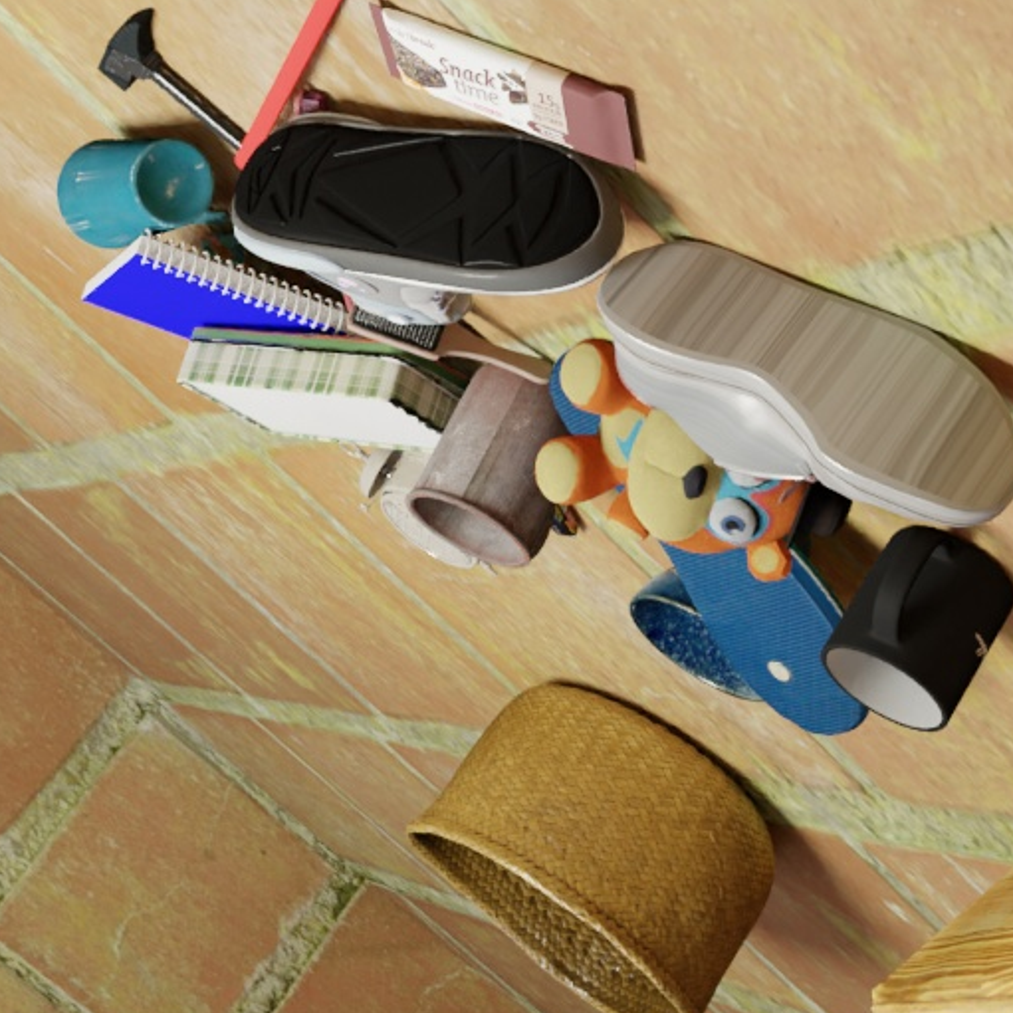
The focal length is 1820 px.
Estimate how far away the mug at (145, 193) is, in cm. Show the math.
Edges: (56, 193), (214, 193)
Real size parallel to the image plane ≈ 10.7 cm
Size in the image = 214 − 56 = 158 px
Depth = focal length × real size / size in the image = 1820 × 10.7 / 158 = 123.3 cm
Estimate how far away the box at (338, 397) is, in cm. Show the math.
Edges: (179, 367), (454, 408)
Real size parallel to the image plane ≈ 19.3 cm
Size in the image = √((454 − 179)² + (408 − 367)²) = 278 px
Depth = focal length × real size / size in the image = 1820 × 19.3 / 278 = 126.4 cm
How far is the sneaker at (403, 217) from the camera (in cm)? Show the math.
Edges: (231, 205), (623, 242)
Real size parallel to the image plane ≈ 22.4 cm
Size in the image = √((623 − 231)² + (242 − 205)²) = 394 px
Depth = focal length × real size / size in the image = 1820 × 22.4 / 394 = 103.5 cm
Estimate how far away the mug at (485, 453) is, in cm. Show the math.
Edges: (546, 385), (456, 548)
Real size parallel to the image plane ≈ 12.2 cm
Size in the image = √((546 − 456)² + (548 − 385)²) = 186 px
Depth = focal length × real size / size in the image = 1820 × 12.2 / 186 = 119.4 cm
